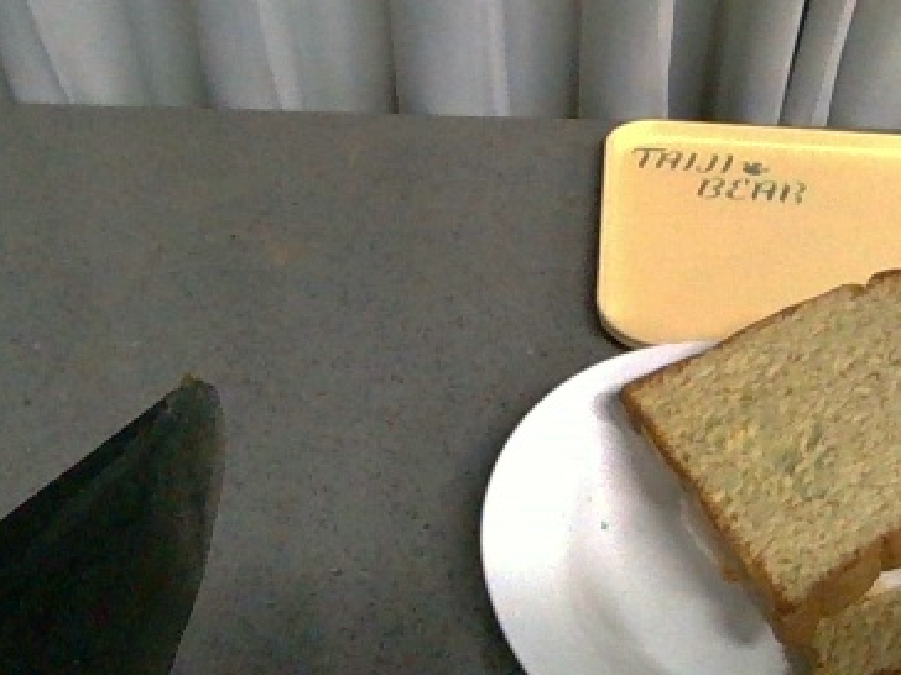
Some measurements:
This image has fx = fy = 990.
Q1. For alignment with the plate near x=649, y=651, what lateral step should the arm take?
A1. 3.5 centimeters right.

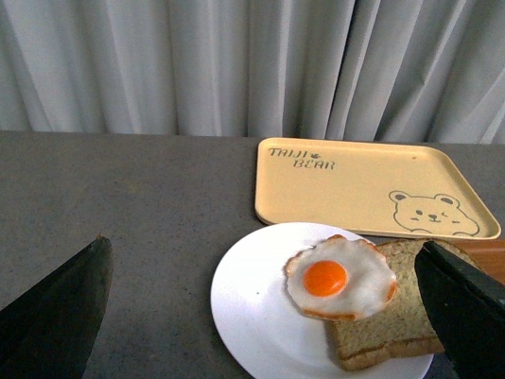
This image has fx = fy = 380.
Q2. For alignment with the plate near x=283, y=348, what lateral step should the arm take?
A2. 4.1 centimeters right.

